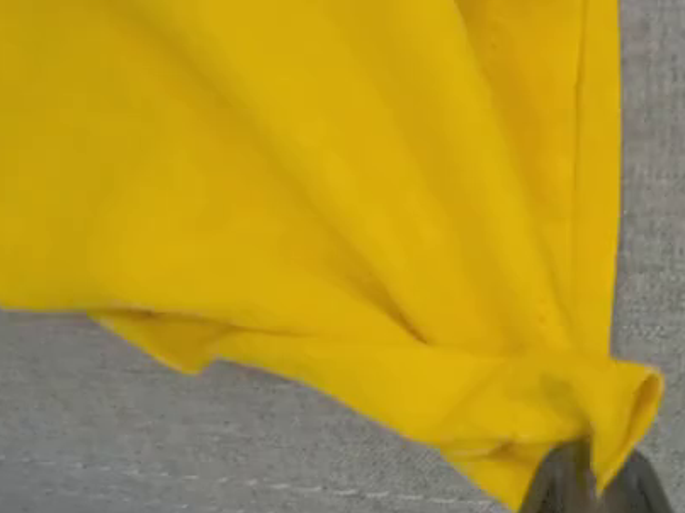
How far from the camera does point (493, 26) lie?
0.123 metres

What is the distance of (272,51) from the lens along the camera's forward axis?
0.133 metres

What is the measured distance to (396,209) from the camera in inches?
5.05

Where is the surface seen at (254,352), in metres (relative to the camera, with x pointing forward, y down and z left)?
(0.144, 0.016, 0.014)

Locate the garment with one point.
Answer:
(155, 72)

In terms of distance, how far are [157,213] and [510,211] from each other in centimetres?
6.2

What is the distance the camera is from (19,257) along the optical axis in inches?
6.37

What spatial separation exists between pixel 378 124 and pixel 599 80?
1.28 inches

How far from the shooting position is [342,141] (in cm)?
13.1

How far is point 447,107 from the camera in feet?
0.393

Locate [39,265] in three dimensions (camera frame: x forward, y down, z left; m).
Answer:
(0.160, 0.003, 0.049)

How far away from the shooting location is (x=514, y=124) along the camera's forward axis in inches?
4.82

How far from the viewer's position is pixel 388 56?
12.5 cm
